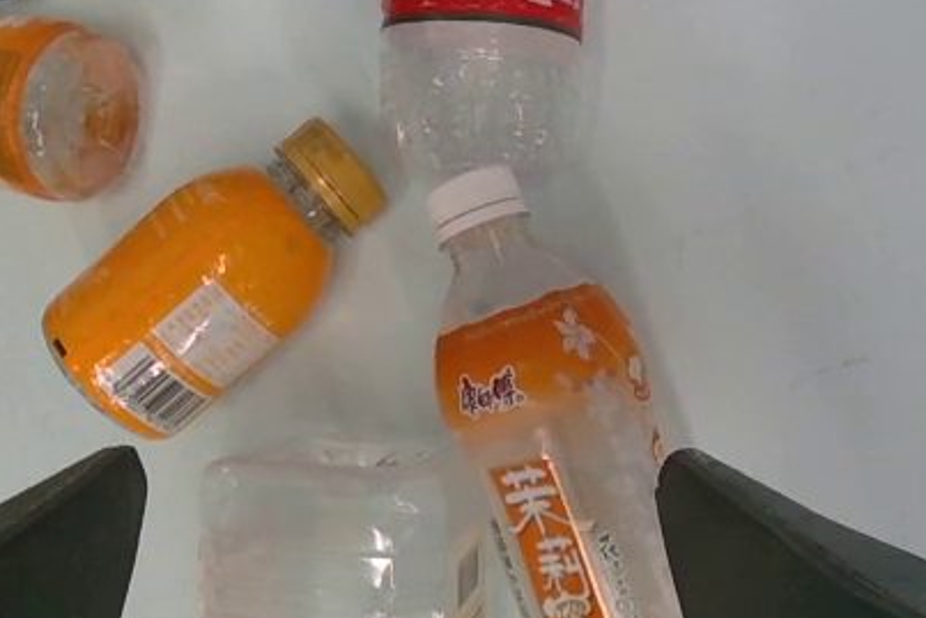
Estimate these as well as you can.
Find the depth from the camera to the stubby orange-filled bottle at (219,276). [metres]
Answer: 0.283 metres
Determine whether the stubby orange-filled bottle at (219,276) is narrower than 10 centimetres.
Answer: Yes
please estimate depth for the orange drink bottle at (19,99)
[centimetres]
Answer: 30.1 centimetres
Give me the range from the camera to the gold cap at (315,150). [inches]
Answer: 11.6 inches
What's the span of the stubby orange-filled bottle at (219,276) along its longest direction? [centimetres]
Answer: 11.5 centimetres
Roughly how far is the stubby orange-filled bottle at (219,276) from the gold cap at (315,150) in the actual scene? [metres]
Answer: 0.052 metres
